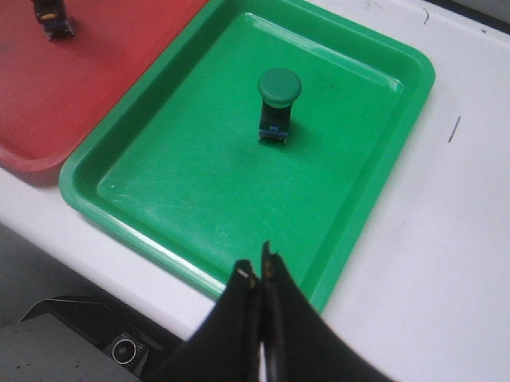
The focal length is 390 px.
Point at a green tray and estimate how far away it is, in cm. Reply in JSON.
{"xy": [174, 173], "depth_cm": 38.4}
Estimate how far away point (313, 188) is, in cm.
38.5
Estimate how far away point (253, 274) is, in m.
0.102
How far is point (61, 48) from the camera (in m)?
0.442
